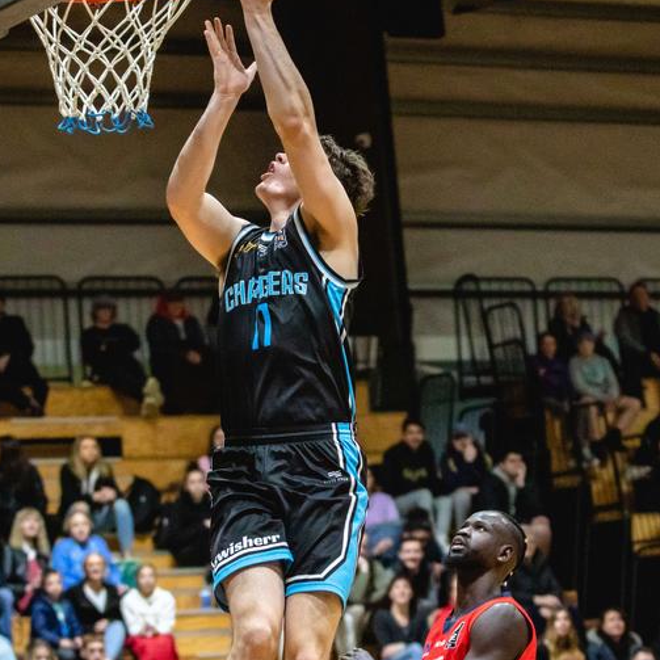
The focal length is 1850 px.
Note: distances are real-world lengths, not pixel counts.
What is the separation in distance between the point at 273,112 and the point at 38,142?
14.8 m

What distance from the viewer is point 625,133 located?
23.2m

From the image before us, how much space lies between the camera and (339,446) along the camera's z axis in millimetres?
6622

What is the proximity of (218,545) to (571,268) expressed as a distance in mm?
16608

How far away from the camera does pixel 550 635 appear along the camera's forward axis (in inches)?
650

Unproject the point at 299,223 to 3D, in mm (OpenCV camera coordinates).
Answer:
(-110, -387, 6742)

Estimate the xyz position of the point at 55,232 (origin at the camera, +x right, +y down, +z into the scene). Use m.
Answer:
(-3.10, -1.10, 20.89)

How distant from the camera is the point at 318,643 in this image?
6.32 meters

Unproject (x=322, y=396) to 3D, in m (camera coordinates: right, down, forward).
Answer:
(-0.03, 0.24, 6.62)

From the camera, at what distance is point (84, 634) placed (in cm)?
1511

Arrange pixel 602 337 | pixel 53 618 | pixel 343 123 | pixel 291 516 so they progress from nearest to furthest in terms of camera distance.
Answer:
pixel 291 516, pixel 53 618, pixel 343 123, pixel 602 337

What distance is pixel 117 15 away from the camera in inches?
386

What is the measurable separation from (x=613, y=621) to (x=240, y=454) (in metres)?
11.0

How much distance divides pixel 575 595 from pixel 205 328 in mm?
5024

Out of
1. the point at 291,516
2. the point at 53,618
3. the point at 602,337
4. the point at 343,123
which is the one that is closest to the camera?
the point at 291,516

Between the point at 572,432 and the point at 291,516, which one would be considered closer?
the point at 291,516

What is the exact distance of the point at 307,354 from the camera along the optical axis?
21.6ft

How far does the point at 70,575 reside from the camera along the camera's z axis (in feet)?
51.7

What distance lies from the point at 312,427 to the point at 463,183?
1598 cm

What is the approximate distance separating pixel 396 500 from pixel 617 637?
8.33 feet

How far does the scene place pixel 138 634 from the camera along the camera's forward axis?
15577 mm

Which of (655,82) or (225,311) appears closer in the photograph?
(225,311)

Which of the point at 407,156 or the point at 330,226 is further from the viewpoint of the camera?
the point at 407,156
